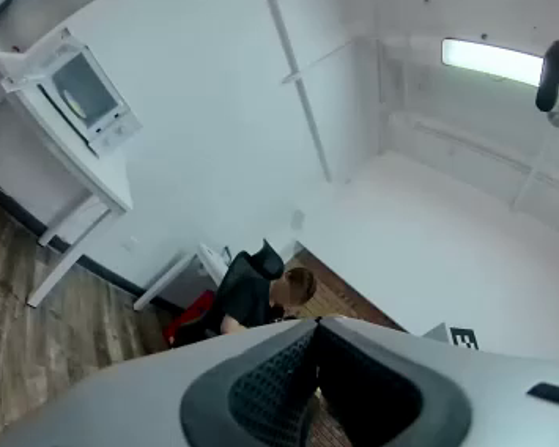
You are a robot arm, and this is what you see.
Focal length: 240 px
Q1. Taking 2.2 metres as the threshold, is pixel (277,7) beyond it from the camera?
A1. no

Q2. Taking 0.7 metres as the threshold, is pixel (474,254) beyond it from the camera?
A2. yes

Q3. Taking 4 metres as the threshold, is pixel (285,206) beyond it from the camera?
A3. no

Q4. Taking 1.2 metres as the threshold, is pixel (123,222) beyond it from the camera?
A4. yes

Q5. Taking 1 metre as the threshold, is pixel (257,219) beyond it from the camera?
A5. yes

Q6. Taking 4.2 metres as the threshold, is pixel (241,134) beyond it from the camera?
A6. no

